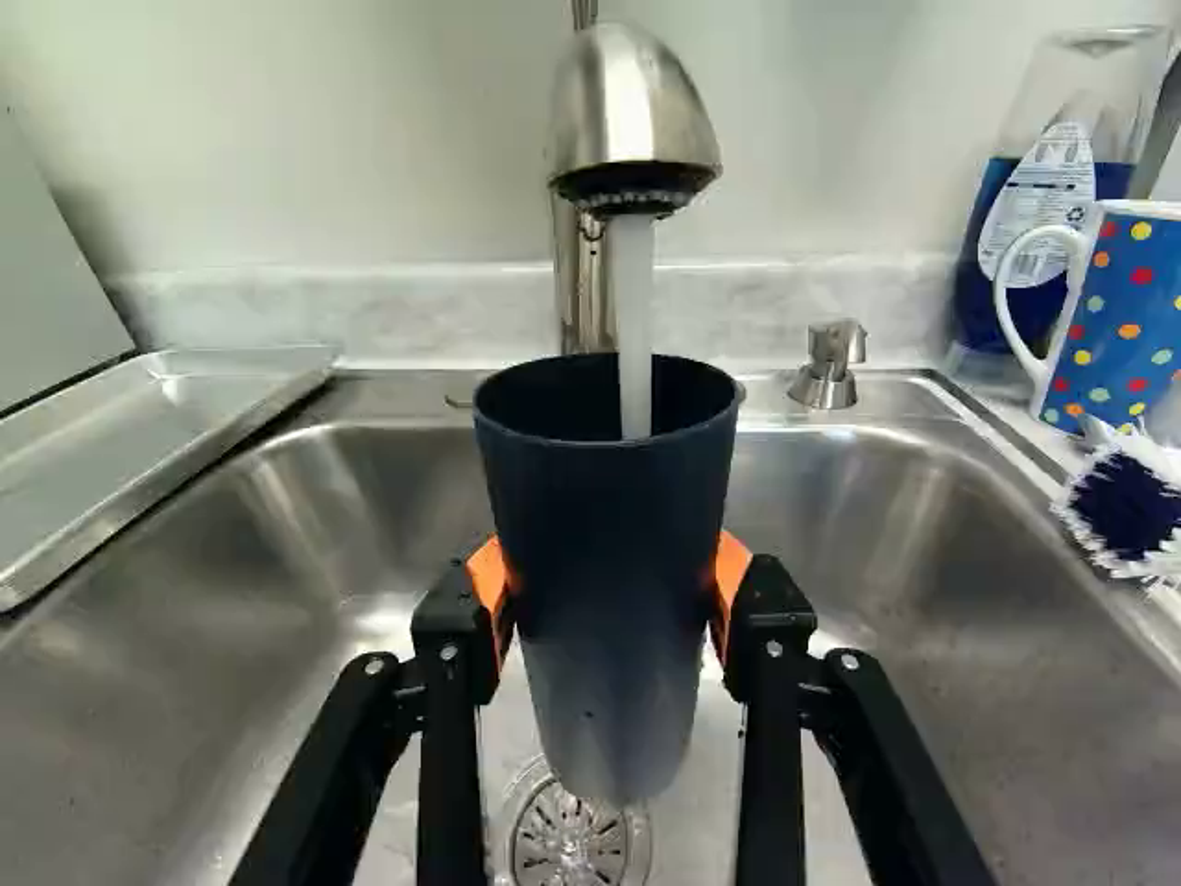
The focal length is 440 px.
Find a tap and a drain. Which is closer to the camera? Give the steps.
Tap: at (633, 143), depth ≈ 11.4 cm
Drain: at (560, 838), depth ≈ 31.1 cm
Compare the depths: 11.4 < 31.1
Closer: tap
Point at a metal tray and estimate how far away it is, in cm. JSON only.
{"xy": [104, 447], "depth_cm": 35.3}
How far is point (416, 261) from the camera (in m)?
0.438
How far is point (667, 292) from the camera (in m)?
0.415
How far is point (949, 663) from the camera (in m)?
0.298
